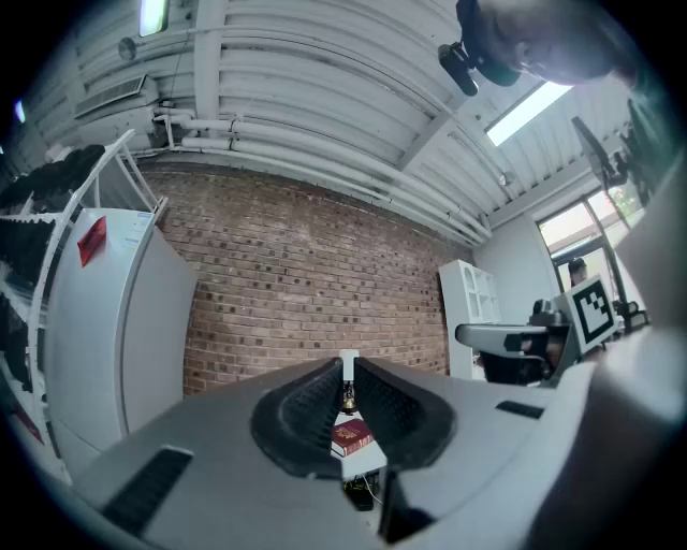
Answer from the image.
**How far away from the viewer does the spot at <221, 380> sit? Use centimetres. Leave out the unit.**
70.2

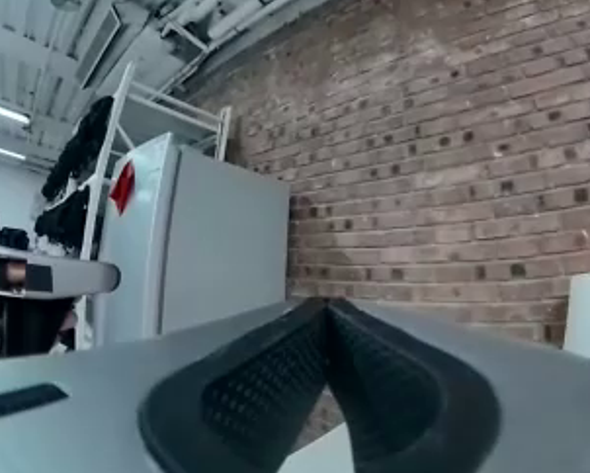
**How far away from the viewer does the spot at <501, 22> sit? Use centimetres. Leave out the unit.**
67.7

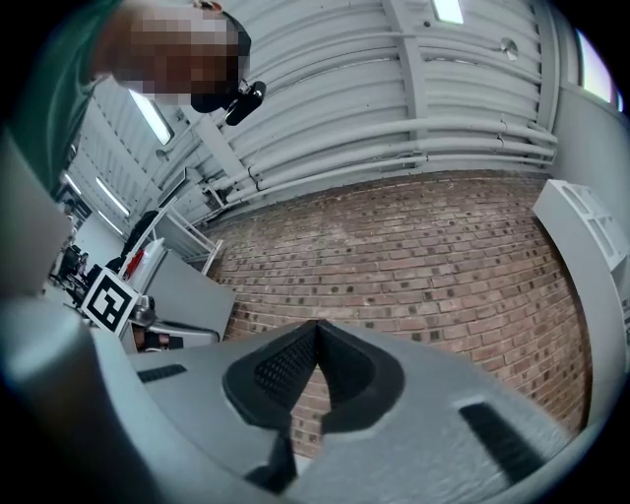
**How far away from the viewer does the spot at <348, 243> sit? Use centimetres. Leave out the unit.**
89.7

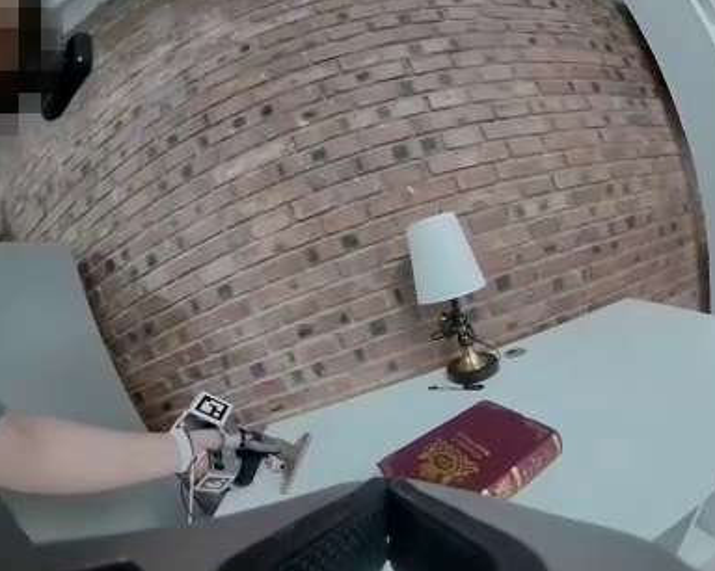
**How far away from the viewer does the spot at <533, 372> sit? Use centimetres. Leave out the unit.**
52.0

